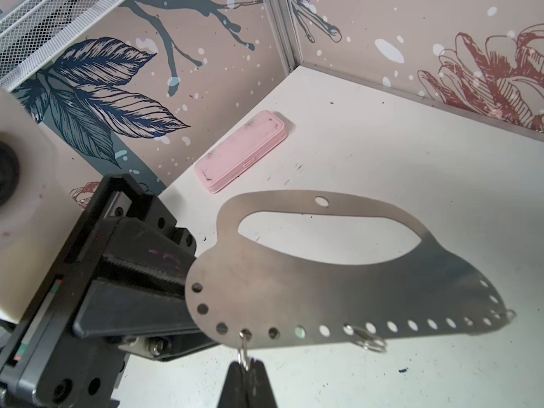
Does the surface at column 432, row 113 appear closer to the camera than the surface at column 106, row 153 in this picture? Yes
depth from camera for the surface at column 157, row 138
(in centimeters) 65cm
distance from camera to the surface at column 124, row 170? (in centimeters) 63cm
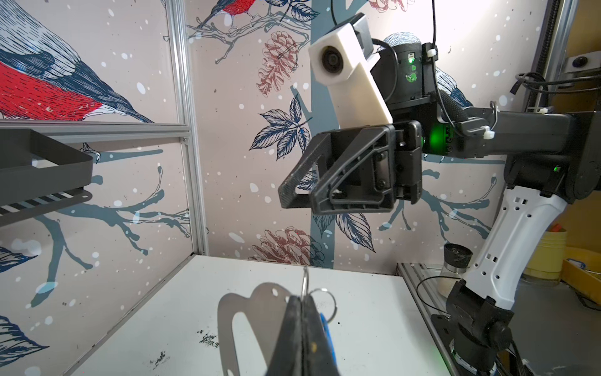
Does the surface at column 191, row 232 appear closer to the camera than the surface at column 177, row 45 in this picture? No
depth from camera for the surface at column 95, row 64
(in centimeters) 46cm
distance from camera to the surface at column 512, row 236? (in centimeters) 36cm
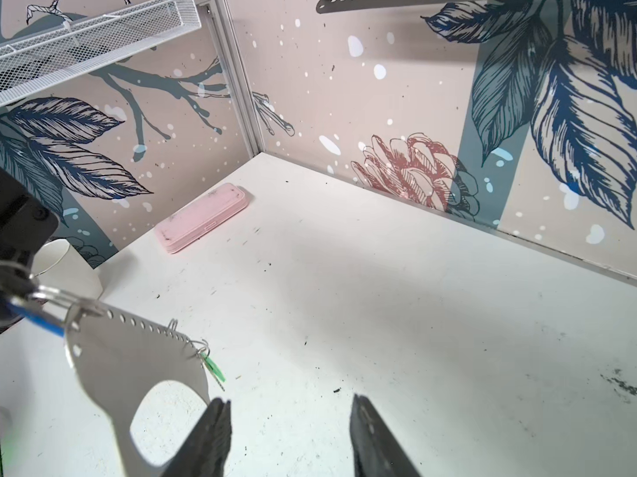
Does the surface at column 196, row 101 appear closer to the camera than the surface at column 315, row 404 in this picture? No
depth from camera for the surface at column 182, row 126
(in centimeters) 70cm
distance from camera to the surface at column 90, row 28? (in centimeters) 48cm
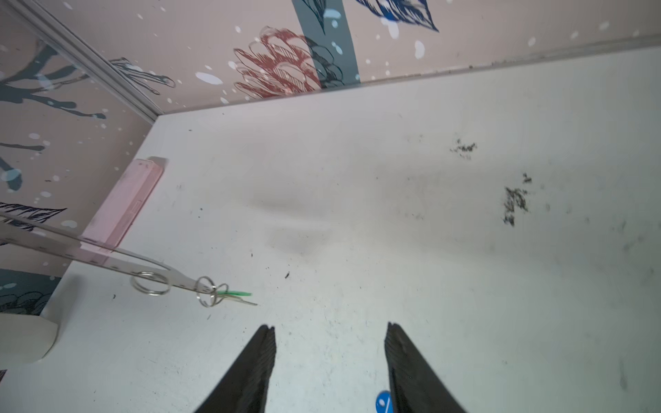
Does the surface at column 434, row 309 appear closer to the camera than the green-tagged key at column 236, row 294 in this picture? Yes
depth from camera for the surface at column 528, row 368
(in centimeters) 22cm
distance from camera to the surface at column 196, row 369? (in centimeters) 32cm
